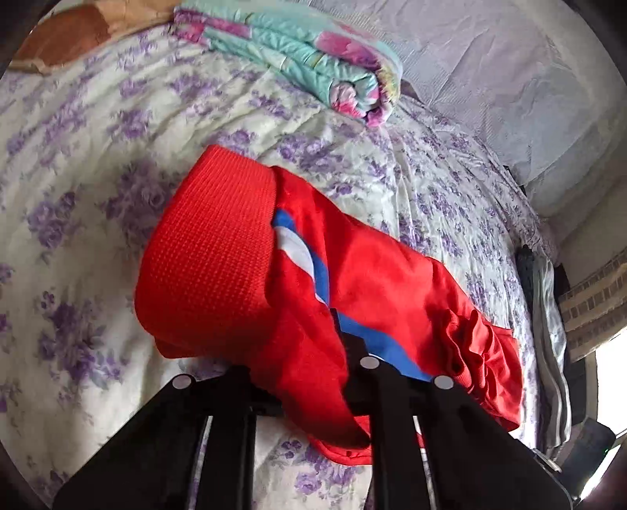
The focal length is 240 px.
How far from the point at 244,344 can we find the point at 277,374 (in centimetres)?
1.6

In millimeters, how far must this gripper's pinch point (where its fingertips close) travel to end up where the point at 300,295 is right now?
53

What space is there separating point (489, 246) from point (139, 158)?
0.59 m

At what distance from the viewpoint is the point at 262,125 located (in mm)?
209

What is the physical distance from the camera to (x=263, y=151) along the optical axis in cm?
19.3

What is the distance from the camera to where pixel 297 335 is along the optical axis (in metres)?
0.07

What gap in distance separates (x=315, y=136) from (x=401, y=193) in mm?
136

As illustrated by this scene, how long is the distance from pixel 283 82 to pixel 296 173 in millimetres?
201

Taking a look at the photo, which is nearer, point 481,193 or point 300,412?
point 300,412

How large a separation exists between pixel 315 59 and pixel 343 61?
1.66 inches

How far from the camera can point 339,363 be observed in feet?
0.25

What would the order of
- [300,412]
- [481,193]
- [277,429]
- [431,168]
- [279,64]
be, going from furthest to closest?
[481,193]
[431,168]
[279,64]
[277,429]
[300,412]

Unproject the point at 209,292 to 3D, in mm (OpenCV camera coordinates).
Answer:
(-32, 11, 71)

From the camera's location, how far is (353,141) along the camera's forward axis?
0.27 metres

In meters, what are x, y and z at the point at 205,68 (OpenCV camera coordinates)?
(-0.135, -0.242, 0.214)

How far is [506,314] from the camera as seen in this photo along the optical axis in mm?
344

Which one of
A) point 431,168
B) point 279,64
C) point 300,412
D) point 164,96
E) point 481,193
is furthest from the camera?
point 481,193

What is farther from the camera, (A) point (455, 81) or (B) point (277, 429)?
(A) point (455, 81)

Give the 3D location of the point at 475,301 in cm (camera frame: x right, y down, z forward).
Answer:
(24.2, 6.4, 29.2)

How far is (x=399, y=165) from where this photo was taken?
34.3cm

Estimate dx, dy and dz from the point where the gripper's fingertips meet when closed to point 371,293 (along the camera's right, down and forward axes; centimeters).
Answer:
(4.2, -1.1, 3.1)

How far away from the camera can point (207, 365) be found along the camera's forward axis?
103 mm

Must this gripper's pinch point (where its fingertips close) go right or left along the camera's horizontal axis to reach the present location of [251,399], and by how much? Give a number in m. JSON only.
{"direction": "left", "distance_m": 0.019}

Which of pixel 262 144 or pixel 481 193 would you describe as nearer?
pixel 262 144

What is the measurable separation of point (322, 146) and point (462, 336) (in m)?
0.25

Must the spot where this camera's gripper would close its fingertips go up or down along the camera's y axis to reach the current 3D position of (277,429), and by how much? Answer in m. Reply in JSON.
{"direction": "down", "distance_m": 0.050}

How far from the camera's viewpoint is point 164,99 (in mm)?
161
